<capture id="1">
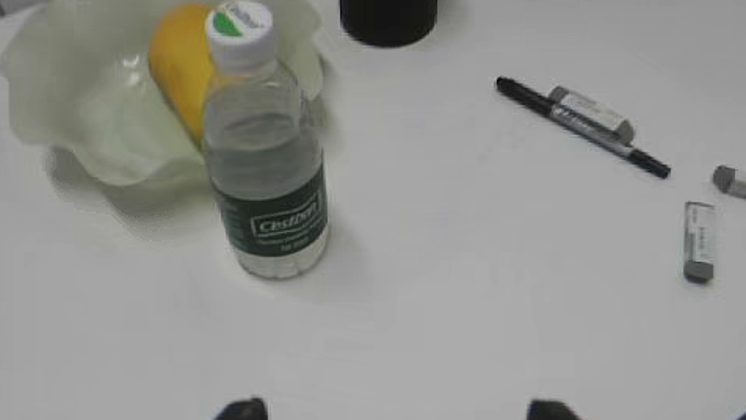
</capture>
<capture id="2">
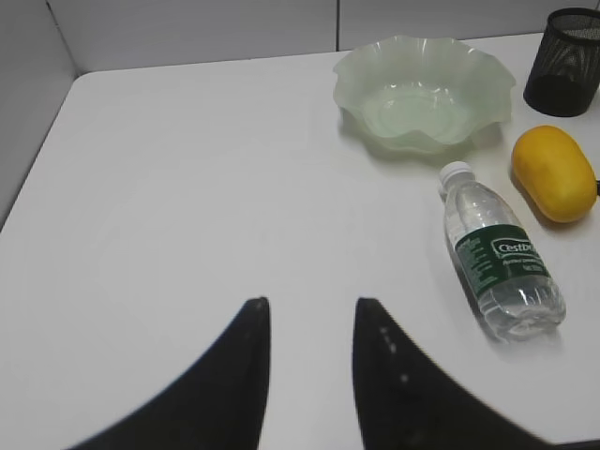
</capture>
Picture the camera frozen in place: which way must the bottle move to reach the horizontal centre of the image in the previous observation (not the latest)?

right

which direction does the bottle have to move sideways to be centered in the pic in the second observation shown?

left

